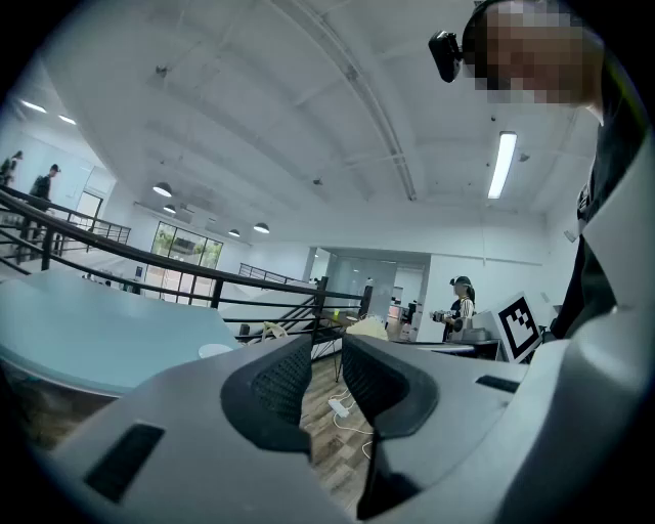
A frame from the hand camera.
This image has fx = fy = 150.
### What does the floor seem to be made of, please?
Wood or wood-look planks

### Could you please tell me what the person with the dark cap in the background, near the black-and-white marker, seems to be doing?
Holding some equipment

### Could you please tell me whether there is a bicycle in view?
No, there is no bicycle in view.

### Please determine how far apart the spot at (214, 349) and the spot at pixel (342, 294) are. Tell me briefly.
Best guess: 2.23 meters.

